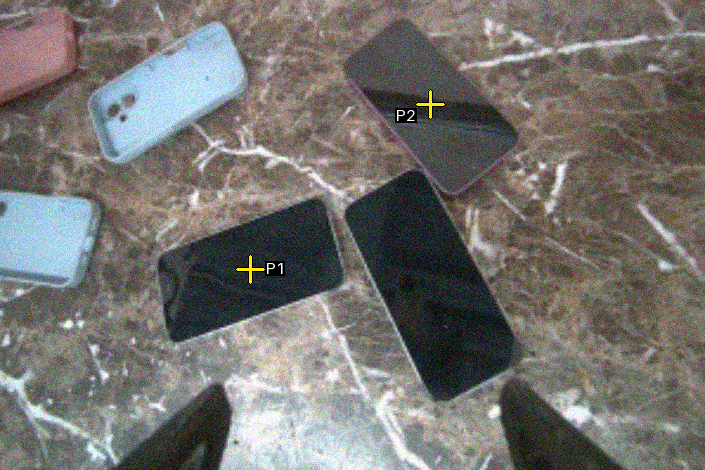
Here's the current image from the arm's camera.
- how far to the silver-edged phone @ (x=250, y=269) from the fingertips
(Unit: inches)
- 6.2 inches
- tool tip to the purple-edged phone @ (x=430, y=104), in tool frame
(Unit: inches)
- right by 2.1 inches, up by 2.9 inches and forward by 7.1 inches
